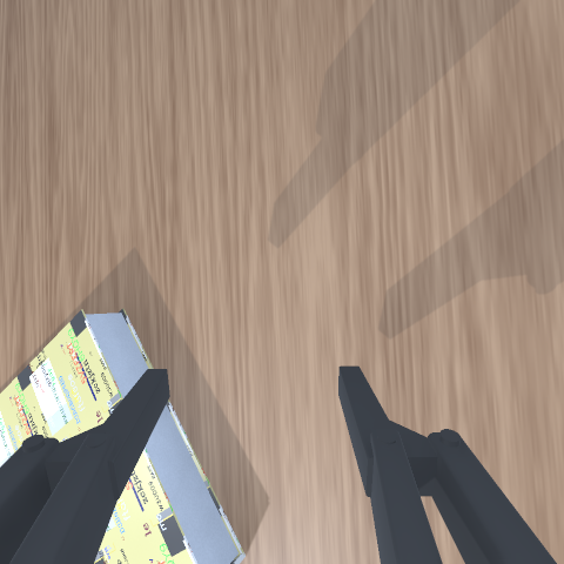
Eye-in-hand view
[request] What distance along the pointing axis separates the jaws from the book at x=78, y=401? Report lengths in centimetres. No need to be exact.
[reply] Approximately 4 centimetres
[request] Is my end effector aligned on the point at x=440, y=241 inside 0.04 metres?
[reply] No
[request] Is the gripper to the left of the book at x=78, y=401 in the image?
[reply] No
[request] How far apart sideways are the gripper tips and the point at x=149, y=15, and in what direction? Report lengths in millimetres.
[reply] 62 millimetres to the left
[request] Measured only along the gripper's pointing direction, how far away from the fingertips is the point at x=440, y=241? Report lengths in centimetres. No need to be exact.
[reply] Approximately 2 centimetres
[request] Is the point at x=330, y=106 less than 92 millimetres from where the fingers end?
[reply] No
